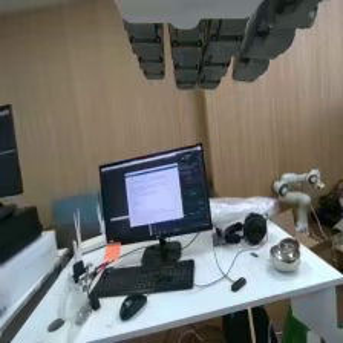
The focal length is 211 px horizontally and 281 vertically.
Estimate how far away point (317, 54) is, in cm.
265.6
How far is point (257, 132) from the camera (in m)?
2.558
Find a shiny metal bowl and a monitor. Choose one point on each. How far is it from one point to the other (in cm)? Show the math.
Shiny metal bowl: at (285, 257), depth ≈ 80.3 cm
Monitor: at (155, 193), depth ≈ 104.9 cm
Offset across the image ≈ 54.8 cm
Depth offset = 104.9 − 80.3 = 24.6 cm
Straight-line distance = √(offset across the image² + depth offset²) = √(54.8² + 24.6²) = 60.1 cm
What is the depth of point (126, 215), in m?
1.056
